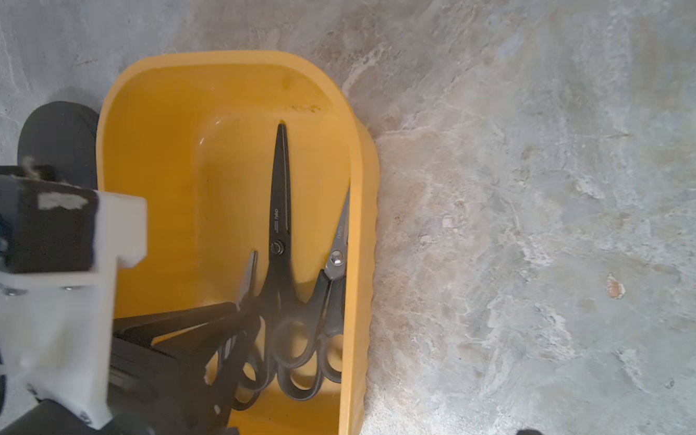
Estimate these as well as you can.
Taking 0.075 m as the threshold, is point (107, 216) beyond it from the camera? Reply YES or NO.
YES
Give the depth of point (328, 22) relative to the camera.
0.228 m
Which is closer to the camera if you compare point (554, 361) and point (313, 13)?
point (554, 361)
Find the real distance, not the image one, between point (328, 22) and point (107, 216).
0.160 m
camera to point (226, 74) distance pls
0.205 m
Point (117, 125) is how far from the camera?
0.225 m
